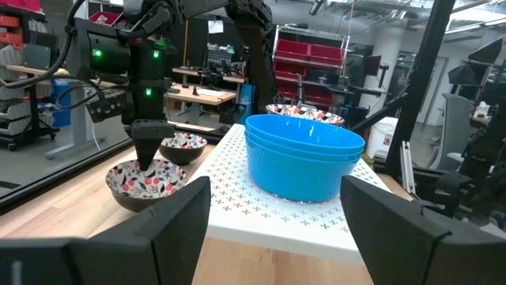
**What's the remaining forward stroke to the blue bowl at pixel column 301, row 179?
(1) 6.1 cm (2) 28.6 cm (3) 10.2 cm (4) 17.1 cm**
3

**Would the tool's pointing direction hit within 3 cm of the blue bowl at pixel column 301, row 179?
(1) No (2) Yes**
1

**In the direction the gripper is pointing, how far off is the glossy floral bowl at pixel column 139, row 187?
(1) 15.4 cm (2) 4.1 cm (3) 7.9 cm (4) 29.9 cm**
4

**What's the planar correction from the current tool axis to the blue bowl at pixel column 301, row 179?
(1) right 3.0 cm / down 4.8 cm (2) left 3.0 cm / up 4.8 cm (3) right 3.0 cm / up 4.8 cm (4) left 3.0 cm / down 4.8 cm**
1

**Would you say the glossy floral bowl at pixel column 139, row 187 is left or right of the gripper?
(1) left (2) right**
1

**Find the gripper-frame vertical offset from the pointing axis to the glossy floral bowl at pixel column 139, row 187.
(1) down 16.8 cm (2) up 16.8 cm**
1

